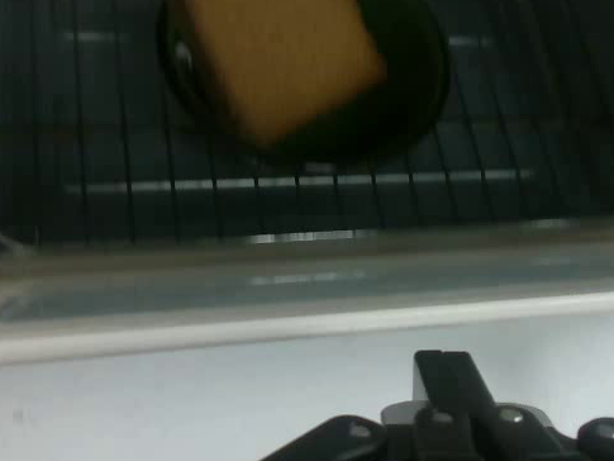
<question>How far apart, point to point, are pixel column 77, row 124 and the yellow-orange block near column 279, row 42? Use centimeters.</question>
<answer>about 14.3 centimeters</answer>
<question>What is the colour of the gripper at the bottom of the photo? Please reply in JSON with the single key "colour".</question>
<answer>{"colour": "black"}</answer>
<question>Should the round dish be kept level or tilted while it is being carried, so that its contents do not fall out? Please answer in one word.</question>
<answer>Level</answer>
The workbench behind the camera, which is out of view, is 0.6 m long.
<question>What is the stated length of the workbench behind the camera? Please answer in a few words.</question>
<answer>0.6 m long</answer>
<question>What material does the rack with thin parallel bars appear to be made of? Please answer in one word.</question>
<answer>Metal</answer>
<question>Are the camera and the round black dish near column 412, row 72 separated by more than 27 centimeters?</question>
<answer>yes</answer>
